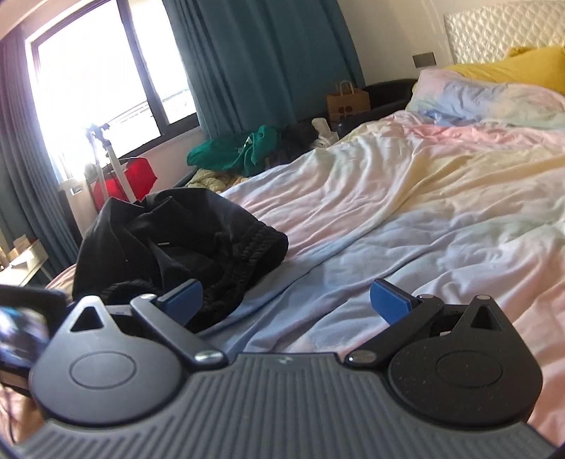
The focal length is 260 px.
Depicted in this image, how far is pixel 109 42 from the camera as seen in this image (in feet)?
4.344

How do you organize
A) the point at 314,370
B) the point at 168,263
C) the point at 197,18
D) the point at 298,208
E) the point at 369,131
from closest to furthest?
the point at 314,370
the point at 168,263
the point at 298,208
the point at 369,131
the point at 197,18

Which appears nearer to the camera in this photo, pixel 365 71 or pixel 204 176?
pixel 204 176

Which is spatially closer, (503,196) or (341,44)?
(503,196)

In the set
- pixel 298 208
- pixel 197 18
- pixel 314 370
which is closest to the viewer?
pixel 314 370

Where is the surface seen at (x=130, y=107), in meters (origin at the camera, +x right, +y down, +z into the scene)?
(-1.206, -0.868, 1.605)

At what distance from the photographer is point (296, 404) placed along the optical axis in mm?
43

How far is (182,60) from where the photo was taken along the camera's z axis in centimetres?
143.5

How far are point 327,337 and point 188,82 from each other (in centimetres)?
181.3

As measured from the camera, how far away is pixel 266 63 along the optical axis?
1655 mm

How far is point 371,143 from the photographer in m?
0.698

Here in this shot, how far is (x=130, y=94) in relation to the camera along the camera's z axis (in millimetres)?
1566

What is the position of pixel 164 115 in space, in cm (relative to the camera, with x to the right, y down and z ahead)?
(-93.6, -79.9, 171.9)

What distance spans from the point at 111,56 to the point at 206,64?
0.853 metres

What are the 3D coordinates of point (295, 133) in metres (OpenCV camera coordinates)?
(0.041, -0.503, 1.456)

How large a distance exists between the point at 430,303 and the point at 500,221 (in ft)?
1.020

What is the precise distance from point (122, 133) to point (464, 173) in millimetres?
2111

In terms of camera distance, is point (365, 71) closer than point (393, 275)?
No

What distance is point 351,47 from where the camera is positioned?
5.999 feet

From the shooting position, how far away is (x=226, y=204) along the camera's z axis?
0.433 metres

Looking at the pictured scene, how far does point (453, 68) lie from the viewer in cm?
80.4

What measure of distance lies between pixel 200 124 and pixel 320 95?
944 mm
